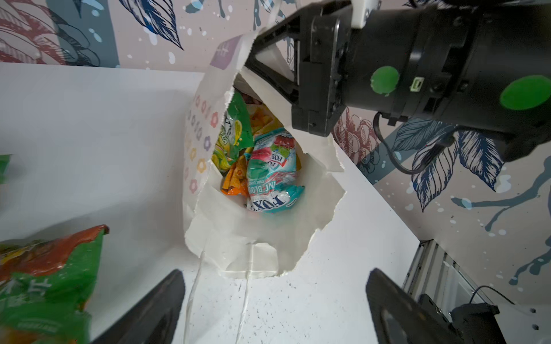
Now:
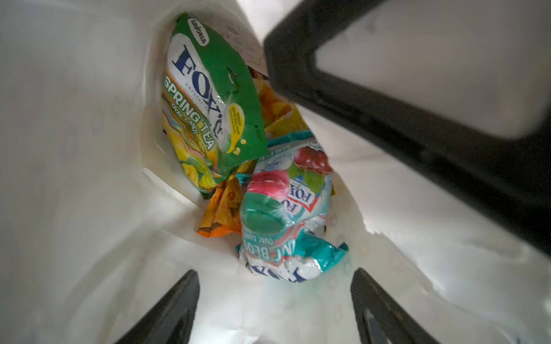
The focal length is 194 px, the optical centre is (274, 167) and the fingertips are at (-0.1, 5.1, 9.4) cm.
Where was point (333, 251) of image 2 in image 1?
[296, 187]
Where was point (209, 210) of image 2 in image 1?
[226, 180]
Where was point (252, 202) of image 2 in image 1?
[253, 164]
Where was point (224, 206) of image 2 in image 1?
[235, 177]
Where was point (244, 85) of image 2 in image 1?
[241, 110]
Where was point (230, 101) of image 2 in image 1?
[235, 118]
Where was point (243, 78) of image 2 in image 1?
[241, 107]
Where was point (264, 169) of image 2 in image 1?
[258, 148]
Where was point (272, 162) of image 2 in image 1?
[262, 144]
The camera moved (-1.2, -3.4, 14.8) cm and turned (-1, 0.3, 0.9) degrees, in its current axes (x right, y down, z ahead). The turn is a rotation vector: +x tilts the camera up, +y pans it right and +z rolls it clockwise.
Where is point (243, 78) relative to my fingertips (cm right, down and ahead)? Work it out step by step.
Same point in image 1: (241, 107)
Lens distortion: small, but non-square pixels can throw off triangulation
Estimated depth ≈ 15.4 cm
Right of the camera ≈ -2.5 cm
Down from the camera ≈ -6.6 cm
From the fingertips = (right, down, depth) - fingertips = (-2.5, -6.6, 15.4) - (-0.1, 5.1, 9.4) = (-2.4, -11.7, 6.0) cm
Would the fingertips close on that exact spot? no
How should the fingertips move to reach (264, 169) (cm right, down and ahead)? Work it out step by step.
Same point in image 1: (258, 148)
Lens distortion: small, but non-square pixels can throw off triangulation
Estimated depth ≈ 16.8 cm
Right of the camera = (x - centre x) * depth / focal length = (264 - 274) * 16.8 / 194 = -0.9 cm
Down from the camera = (y - centre y) * depth / focal length = (169 - 167) * 16.8 / 194 = 0.2 cm
From the fingertips = (right, down, depth) - fingertips = (-0.9, 0.2, 16.8) - (-0.1, 5.1, 9.4) = (-0.8, -4.9, 7.4) cm
Would the fingertips close on that exact spot? no
